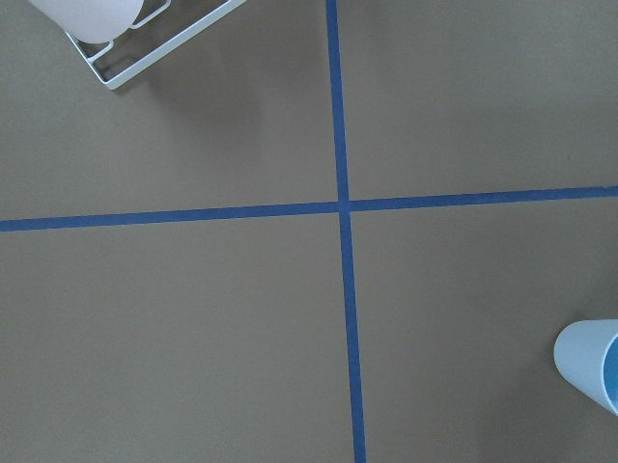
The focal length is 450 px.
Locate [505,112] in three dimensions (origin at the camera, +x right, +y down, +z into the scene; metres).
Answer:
(0.171, -0.106, 0.391)

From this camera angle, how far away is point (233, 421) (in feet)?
1.252

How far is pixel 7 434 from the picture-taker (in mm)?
382

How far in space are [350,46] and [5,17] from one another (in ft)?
1.015

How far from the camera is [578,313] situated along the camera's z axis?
0.383 meters

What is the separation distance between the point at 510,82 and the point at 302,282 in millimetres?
252

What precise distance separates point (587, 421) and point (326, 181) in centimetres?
30.1

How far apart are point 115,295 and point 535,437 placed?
37.8 cm

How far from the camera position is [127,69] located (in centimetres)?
39.1

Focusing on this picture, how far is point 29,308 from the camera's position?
0.387 meters

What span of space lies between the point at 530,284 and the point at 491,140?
12.9cm

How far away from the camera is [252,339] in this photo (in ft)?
1.261

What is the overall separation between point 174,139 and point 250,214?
9.4 centimetres

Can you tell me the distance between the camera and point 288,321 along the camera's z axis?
0.385 m

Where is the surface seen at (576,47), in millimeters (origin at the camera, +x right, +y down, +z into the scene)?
(235, -164, 393)

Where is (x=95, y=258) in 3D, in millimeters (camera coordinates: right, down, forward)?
(-185, 21, 388)

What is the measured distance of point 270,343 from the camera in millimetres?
384

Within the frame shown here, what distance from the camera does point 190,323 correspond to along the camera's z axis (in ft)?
1.264
